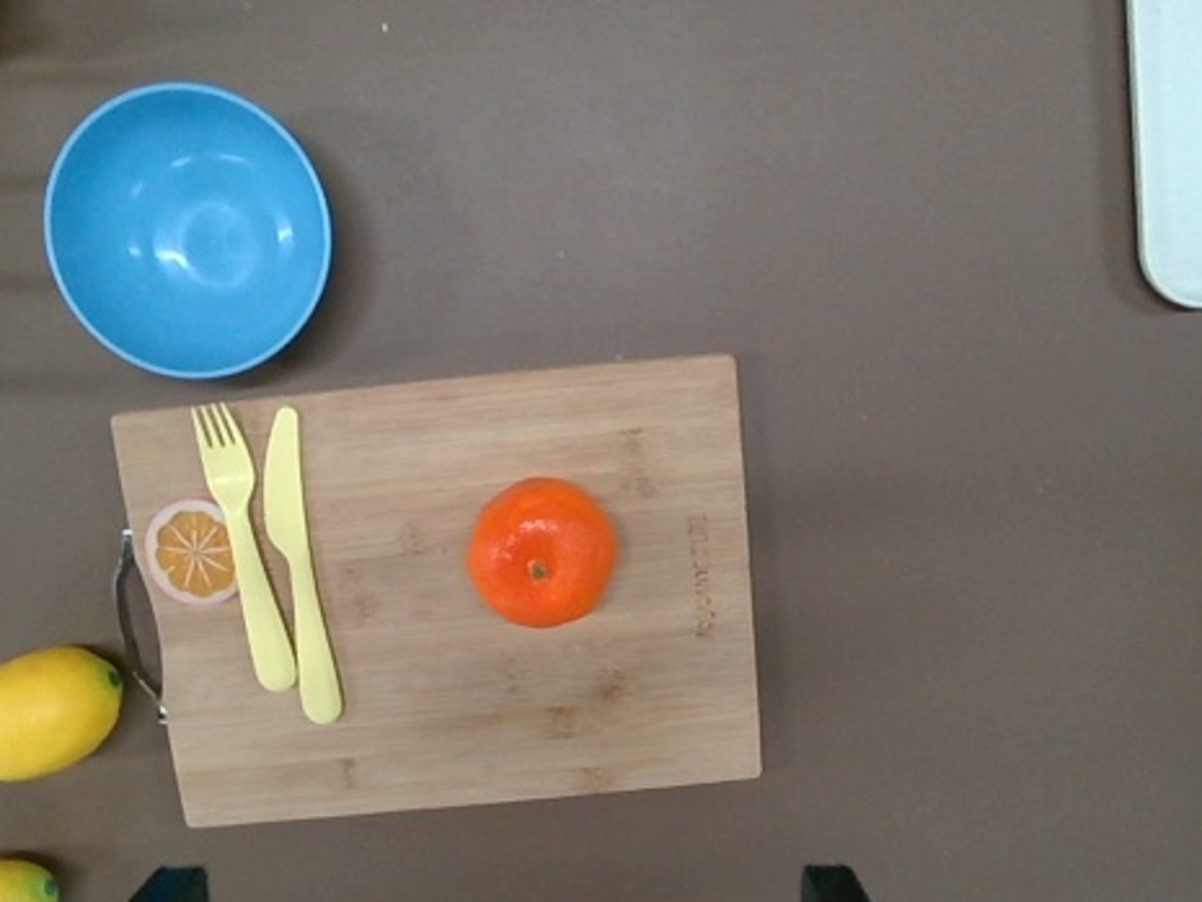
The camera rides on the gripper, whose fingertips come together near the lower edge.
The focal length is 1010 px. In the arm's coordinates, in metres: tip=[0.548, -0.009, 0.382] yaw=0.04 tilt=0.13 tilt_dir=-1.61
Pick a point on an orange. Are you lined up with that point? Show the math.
Orange: at (544, 549)
Spot straight below the gripper: (558, 475)
Offset right in the image ≈ -0.006 m
Offset up in the image ≈ -0.027 m
Image right, in the arm's axes = (cos(yaw), sin(yaw)) = (cos(0.04), sin(0.04)) = (0.999, 0.040)
Image up, in the arm's axes = (-sin(yaw), cos(yaw)) = (-0.040, 0.999)
Move = offset right × image right + offset up × image up = -0.006 × (0.999, 0.040) + (-0.027) × (-0.040, 0.999) = (-0.005, -0.027) m
Goal = tip + move = (0.548, -0.009) + (-0.005, -0.027) = (0.543, -0.036) m
Length of the move = √((-0.005)² + (-0.027)²) = 0.027 m
Lined up (within 0.02 m)? 0.027 ≥ 0.02, so no
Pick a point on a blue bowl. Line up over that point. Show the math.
Blue bowl: at (187, 208)
Spot straight below the gripper: (558, 475)
Offset right in the image ≈ -0.186 m
Offset up in the image ≈ 0.139 m
Image right, in the arm's axes = (cos(yaw), sin(yaw)) = (cos(0.04), sin(0.04)) = (0.999, 0.040)
Image up, in the arm's axes = (-sin(yaw), cos(yaw)) = (-0.040, 0.999)
Move = offset right × image right + offset up × image up = -0.186 × (0.999, 0.040) + 0.139 × (-0.040, 0.999) = (-0.191, 0.131) m
Goal = tip + move = (0.548, -0.009) + (-0.191, 0.131) = (0.357, 0.122) m
Length of the move = √((-0.191)² + 0.131²) = 0.232 m
Lined up to begin with (within 0.02 m)? 0.232 ≥ 0.02, so no
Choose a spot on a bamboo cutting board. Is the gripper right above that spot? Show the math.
Bamboo cutting board: at (474, 706)
Spot straight below the gripper: (558, 475)
Offset right in the image ≈ -0.049 m
Offset up in the image ≈ -0.130 m
Image right, in the arm's axes = (cos(yaw), sin(yaw)) = (cos(0.04), sin(0.04)) = (0.999, 0.040)
Image up, in the arm's axes = (-sin(yaw), cos(yaw)) = (-0.040, 0.999)
Move = offset right × image right + offset up × image up = -0.049 × (0.999, 0.040) + (-0.130) × (-0.040, 0.999) = (-0.044, -0.132) m
Goal = tip + move = (0.548, -0.009) + (-0.044, -0.132) = (0.504, -0.141) m
Length of the move = √((-0.044)² + (-0.132)²) = 0.139 m
Lined up (within 0.02 m)? 0.139 ≥ 0.02, so no
